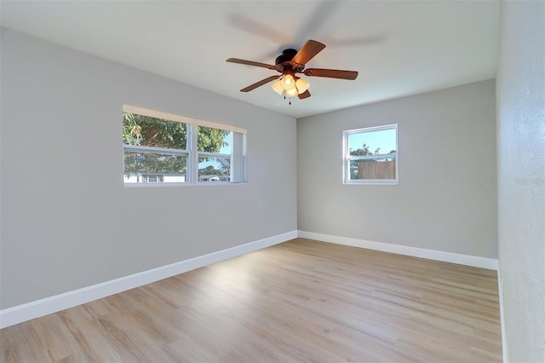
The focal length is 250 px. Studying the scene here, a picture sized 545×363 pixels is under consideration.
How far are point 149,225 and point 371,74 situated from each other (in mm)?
3305

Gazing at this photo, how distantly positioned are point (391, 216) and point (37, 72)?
4.80 meters

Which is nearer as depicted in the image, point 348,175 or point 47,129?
point 47,129

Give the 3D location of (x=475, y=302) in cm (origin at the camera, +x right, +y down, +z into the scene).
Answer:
(198, 118, 244)

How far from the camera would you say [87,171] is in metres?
2.60

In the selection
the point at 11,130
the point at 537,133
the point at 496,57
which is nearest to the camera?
the point at 537,133

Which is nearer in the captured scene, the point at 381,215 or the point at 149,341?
the point at 149,341

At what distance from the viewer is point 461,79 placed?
3.30 m

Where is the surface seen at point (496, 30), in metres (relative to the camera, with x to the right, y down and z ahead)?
(1.93, -1.30, 2.16)

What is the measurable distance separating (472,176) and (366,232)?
5.73 feet

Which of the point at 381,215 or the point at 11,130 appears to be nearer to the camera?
the point at 11,130

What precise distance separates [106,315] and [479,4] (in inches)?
157

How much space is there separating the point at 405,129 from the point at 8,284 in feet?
16.6

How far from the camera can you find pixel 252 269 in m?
3.44

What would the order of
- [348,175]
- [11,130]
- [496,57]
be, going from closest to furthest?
1. [11,130]
2. [496,57]
3. [348,175]

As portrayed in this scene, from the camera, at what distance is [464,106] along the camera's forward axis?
349 cm

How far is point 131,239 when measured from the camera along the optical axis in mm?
2908

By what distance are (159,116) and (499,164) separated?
3.78 meters

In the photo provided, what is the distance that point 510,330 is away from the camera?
1.31 meters

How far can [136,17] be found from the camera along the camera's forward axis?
79.8 inches

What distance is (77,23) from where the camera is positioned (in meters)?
2.11

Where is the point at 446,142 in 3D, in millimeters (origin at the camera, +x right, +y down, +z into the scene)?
(2528, -563, 3639)

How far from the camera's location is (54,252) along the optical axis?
2396 mm
